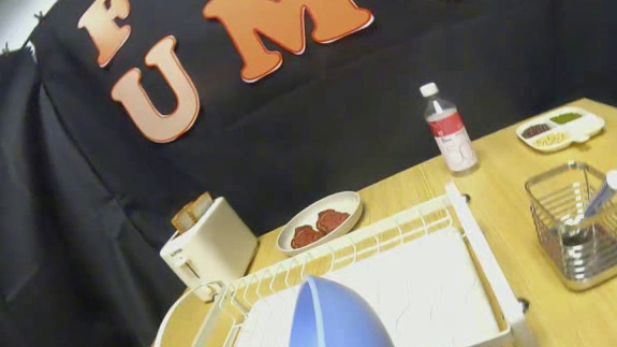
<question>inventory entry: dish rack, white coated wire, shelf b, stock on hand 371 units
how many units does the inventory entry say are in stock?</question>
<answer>371 units</answer>
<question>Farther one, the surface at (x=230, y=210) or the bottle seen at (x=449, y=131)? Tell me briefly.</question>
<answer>The more distant is the surface at (x=230, y=210).</answer>
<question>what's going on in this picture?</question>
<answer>a wooden table in front of a black curtain with orange letters holds a toaster, a dish of brownish-red food, a white wire rack, a bottle, a divided dish and a metal basket, with something blue close to the camera.</answer>
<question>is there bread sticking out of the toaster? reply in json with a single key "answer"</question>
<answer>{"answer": "yes"}</answer>
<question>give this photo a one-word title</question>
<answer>kitchenware</answer>
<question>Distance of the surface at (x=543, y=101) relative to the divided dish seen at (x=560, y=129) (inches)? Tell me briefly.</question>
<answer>About 7.7 inches apart.</answer>
